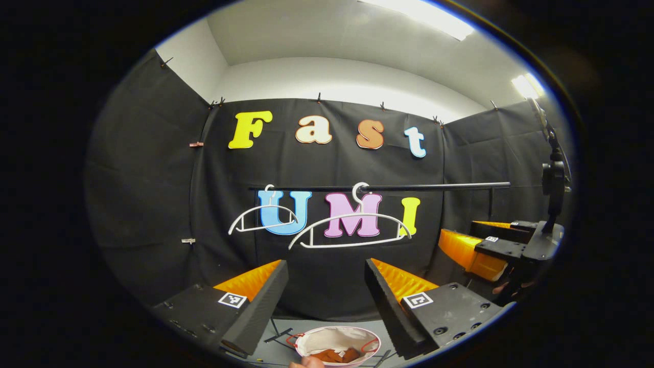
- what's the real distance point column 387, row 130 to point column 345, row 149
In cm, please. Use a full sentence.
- As the crow flies, point column 387, row 130 to point column 345, row 149 is 36.9 cm.
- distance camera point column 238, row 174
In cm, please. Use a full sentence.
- Along the camera's viewing axis, point column 238, row 174 is 95.3 cm out.
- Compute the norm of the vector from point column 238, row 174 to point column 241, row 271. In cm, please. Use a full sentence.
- A straight line from point column 238, row 174 to point column 241, row 271 would be 77.1 cm long.
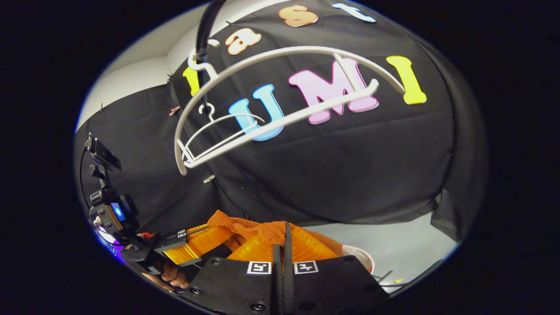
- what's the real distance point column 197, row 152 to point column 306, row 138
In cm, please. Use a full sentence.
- As the crow flies, point column 197, row 152 to point column 306, row 138 is 82.7 cm.
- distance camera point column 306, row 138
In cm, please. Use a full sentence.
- Along the camera's viewing axis, point column 306, row 138 is 70.8 cm out.
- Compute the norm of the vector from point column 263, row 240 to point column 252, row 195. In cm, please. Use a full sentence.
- A straight line from point column 263, row 240 to point column 252, row 195 would be 102.4 cm long.
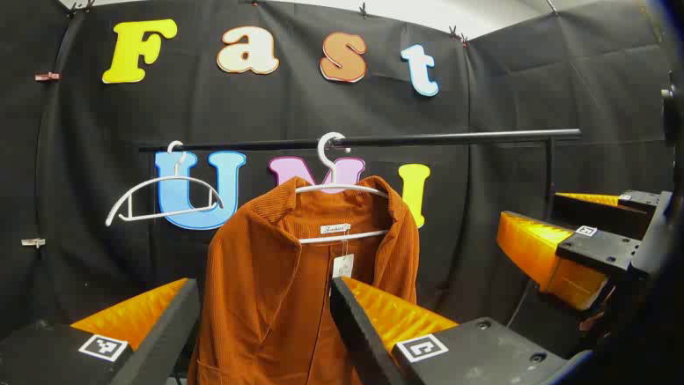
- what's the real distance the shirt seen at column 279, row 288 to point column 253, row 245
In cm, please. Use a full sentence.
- As the crow flies, the shirt seen at column 279, row 288 to point column 253, row 245 is 9.8 cm.
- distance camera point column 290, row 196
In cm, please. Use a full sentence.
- Along the camera's viewing axis, point column 290, row 196 is 42.1 cm out.
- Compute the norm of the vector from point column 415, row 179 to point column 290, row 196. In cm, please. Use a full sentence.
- A straight line from point column 415, row 179 to point column 290, row 196 would be 84.7 cm long.
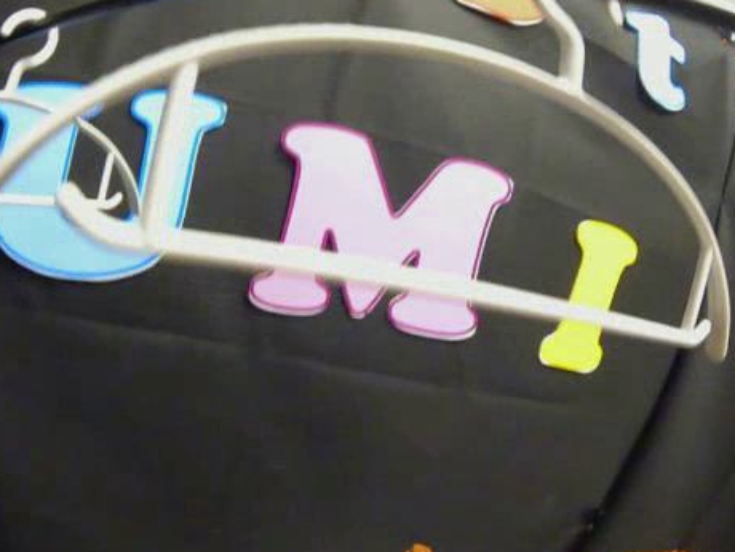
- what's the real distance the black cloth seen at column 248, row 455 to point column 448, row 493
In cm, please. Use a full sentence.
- As the crow flies, the black cloth seen at column 248, row 455 to point column 448, row 493 is 37.0 cm.
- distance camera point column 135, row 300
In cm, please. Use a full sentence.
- Along the camera's viewing axis, point column 135, row 300 is 63.7 cm out.
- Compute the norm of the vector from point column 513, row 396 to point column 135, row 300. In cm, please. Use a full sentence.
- A straight line from point column 513, row 396 to point column 135, row 300 would be 63.0 cm long.
